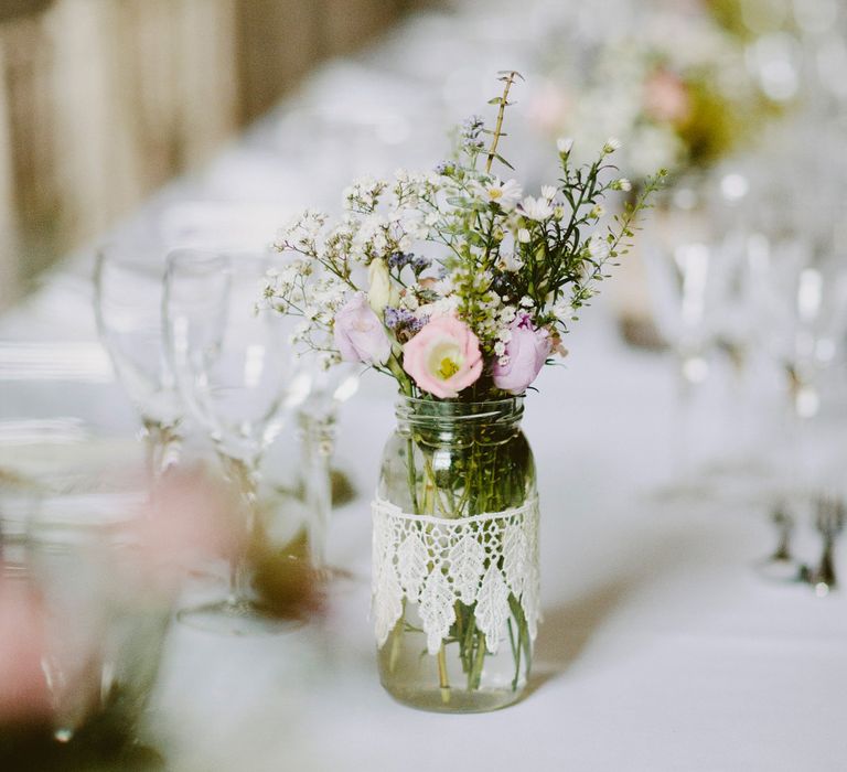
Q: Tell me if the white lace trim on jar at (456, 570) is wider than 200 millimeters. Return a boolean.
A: False
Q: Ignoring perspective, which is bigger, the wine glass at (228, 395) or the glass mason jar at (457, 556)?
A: wine glass
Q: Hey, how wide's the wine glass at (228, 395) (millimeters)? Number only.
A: 65
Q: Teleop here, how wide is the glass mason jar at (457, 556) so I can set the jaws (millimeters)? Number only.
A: 84
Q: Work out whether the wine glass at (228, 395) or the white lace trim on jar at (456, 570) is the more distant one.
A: wine glass
